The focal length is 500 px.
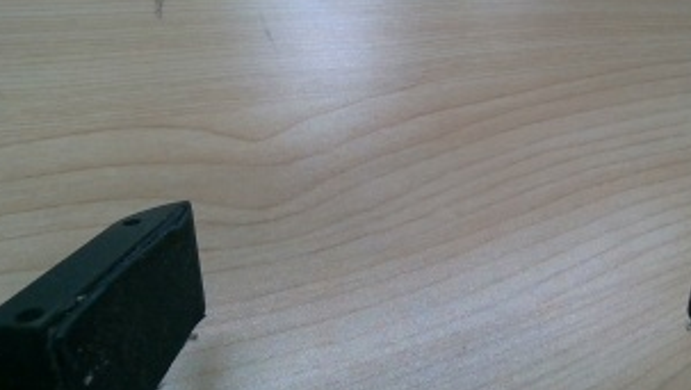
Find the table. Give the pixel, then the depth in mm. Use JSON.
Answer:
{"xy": [425, 167], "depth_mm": 150}

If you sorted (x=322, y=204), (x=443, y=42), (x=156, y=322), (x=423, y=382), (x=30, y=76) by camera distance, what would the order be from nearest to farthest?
(x=156, y=322) < (x=423, y=382) < (x=322, y=204) < (x=30, y=76) < (x=443, y=42)

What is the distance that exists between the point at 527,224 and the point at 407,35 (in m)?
0.09

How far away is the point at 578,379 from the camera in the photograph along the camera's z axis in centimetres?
11.3

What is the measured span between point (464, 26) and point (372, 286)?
0.12 m

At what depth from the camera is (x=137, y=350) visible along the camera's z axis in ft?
0.24

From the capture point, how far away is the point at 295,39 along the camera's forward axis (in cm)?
18.2

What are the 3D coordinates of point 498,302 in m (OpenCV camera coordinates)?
(0.040, 0.028, 0.124)

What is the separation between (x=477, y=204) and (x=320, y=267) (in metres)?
0.05

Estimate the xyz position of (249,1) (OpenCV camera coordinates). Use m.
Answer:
(-0.035, -0.073, 0.193)

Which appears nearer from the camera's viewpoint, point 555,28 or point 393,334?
point 393,334

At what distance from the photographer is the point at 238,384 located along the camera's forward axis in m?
0.11

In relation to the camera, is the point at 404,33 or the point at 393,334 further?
the point at 404,33

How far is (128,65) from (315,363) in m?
0.11

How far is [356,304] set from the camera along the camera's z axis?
0.12m

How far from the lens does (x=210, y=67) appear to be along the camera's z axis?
6.65 inches

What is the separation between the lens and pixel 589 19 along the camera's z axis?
21.2 centimetres

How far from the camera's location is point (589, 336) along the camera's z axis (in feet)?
0.39
